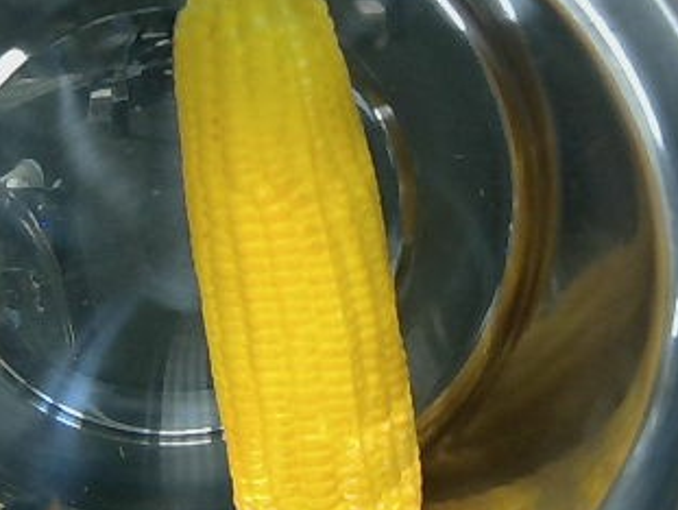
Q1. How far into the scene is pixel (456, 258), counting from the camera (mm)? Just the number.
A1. 285

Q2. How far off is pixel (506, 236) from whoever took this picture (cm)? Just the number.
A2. 27.8

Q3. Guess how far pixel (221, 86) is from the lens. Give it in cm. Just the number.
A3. 22.2

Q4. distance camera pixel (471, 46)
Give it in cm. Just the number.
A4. 25.1

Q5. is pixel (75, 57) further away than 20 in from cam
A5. no

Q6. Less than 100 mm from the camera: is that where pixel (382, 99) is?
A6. no

